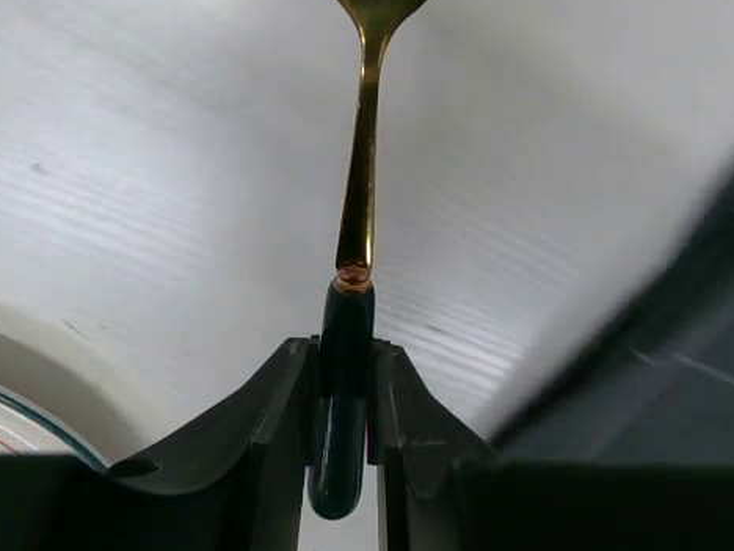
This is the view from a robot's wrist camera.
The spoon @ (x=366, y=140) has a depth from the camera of 0.116 m.
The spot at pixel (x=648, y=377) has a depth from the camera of 0.232 m.
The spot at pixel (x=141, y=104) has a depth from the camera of 0.175 m.
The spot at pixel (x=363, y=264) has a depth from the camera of 0.127 m.
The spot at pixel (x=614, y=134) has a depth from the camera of 0.191 m.
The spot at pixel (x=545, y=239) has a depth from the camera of 0.207 m.
